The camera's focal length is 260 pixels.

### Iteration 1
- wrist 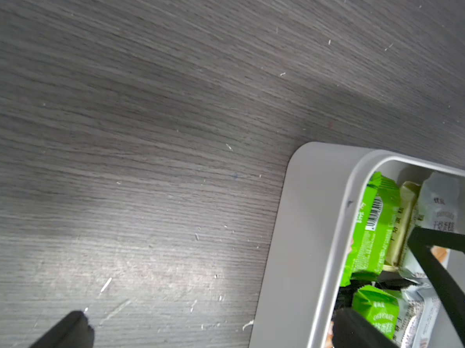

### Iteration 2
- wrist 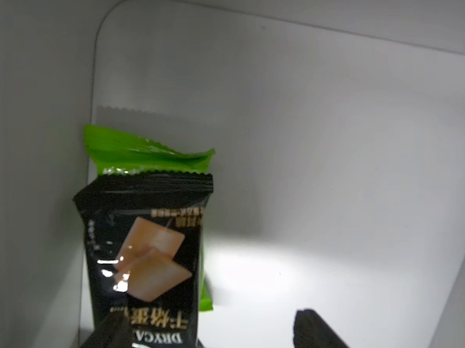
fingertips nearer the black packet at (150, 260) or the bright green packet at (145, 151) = the black packet
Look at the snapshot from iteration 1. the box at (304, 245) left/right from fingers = 6.2cm right
